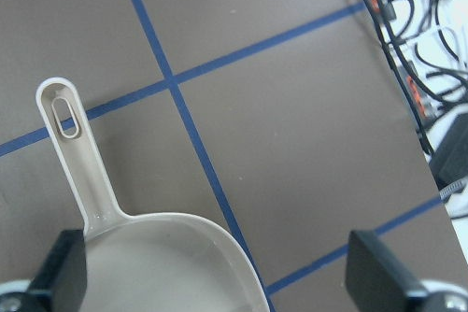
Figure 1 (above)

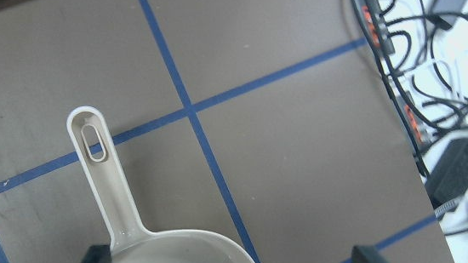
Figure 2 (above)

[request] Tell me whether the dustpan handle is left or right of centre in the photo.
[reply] left
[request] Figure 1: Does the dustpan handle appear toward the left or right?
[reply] left
